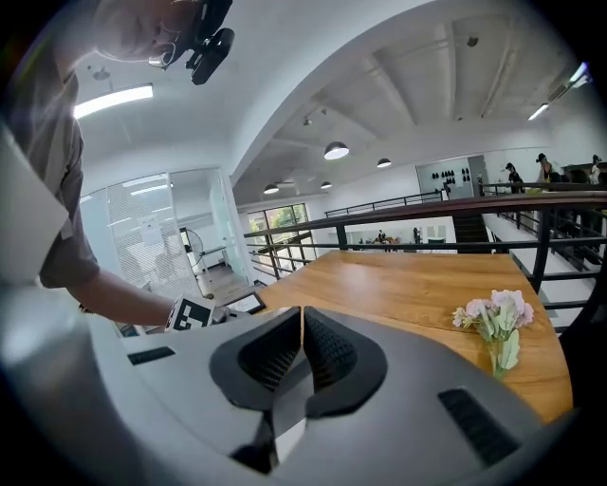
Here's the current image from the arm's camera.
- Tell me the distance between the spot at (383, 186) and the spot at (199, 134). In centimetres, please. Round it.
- Around 672 centimetres
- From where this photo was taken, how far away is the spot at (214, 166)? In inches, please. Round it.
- Around 88 inches
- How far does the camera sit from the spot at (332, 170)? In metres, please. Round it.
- Around 6.65 metres
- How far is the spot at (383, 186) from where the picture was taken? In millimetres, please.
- Around 5777 millimetres
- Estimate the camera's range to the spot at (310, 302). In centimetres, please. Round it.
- Around 49 centimetres
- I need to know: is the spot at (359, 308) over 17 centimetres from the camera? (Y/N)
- Y
